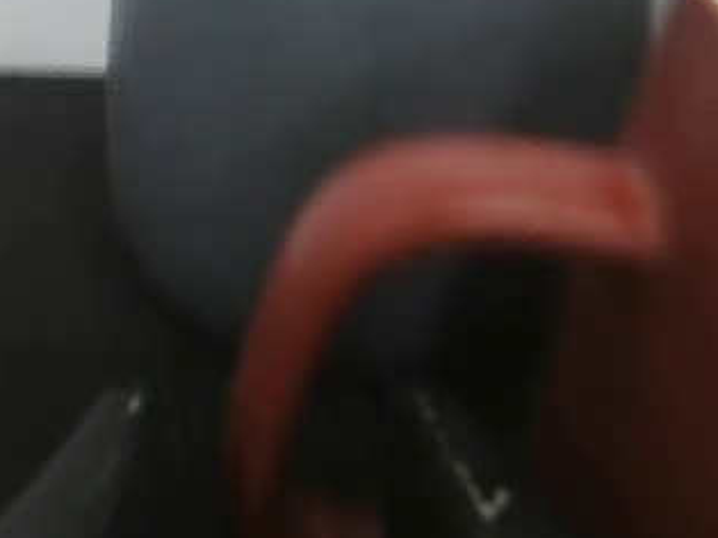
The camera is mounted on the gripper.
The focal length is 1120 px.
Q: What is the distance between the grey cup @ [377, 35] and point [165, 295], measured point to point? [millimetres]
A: 57 millimetres
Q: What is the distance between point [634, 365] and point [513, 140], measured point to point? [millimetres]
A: 66 millimetres
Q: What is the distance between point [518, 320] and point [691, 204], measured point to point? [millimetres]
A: 85 millimetres
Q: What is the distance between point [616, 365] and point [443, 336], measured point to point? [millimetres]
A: 69 millimetres
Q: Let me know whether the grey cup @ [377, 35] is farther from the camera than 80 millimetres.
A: Yes
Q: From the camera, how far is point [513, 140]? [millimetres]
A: 158 millimetres
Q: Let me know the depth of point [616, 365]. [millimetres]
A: 100 millimetres
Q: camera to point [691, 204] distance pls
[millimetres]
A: 89 millimetres
